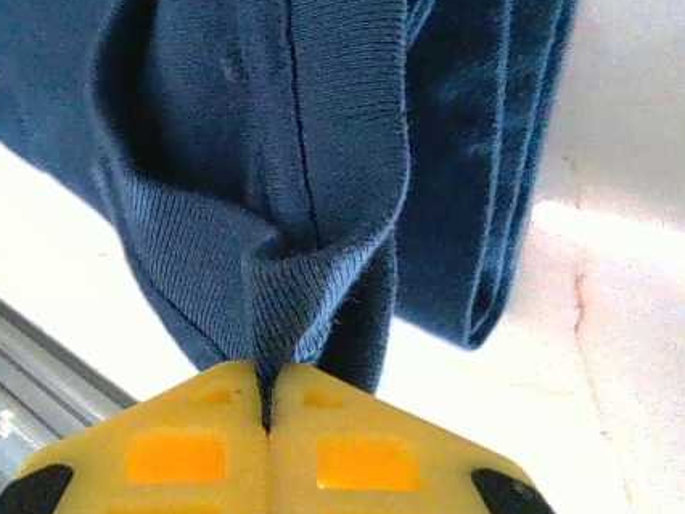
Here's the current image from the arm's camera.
- gripper-frame vertical shift to the shirt at x=282, y=26: up by 45 millimeters
- the shirt at x=282, y=26 along-axis offset from the gripper tips: 40 millimeters
